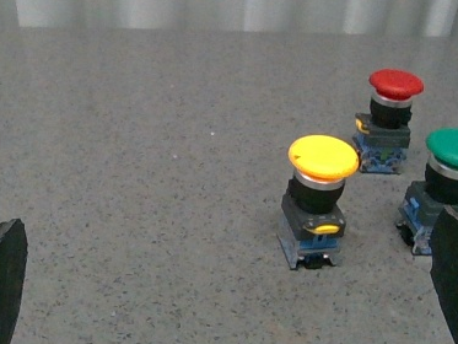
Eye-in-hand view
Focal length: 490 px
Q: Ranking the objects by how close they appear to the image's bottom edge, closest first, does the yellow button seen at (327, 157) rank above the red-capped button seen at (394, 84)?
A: yes
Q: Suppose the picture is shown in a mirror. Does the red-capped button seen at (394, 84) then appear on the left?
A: yes
